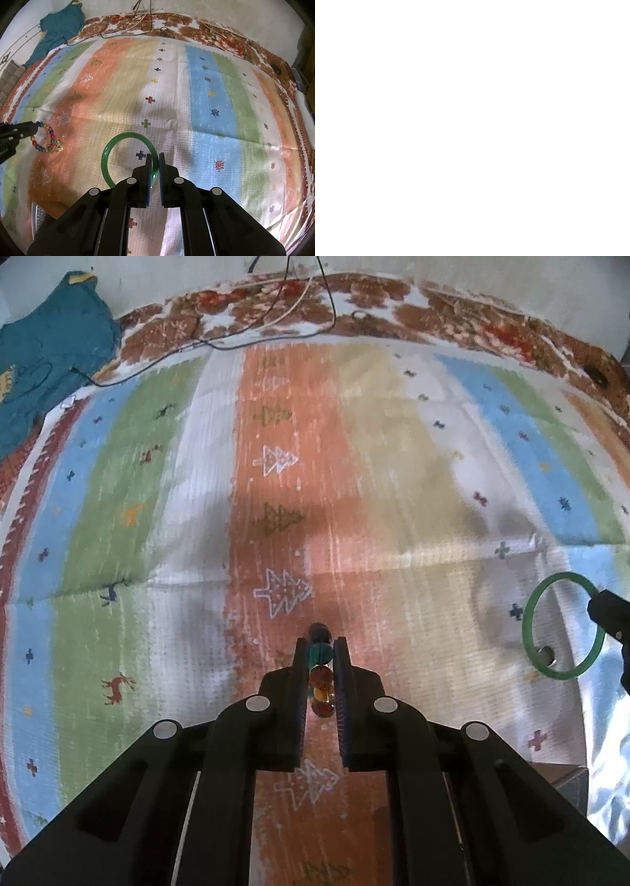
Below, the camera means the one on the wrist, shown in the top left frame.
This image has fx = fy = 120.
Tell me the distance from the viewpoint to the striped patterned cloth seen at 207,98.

~26.0 centimetres

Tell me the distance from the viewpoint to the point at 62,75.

~27.6 centimetres

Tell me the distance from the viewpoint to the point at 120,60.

~30.7 centimetres

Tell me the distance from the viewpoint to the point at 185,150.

~19.7 centimetres

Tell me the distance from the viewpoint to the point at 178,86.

~26.9 centimetres

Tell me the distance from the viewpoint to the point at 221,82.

~29.8 centimetres

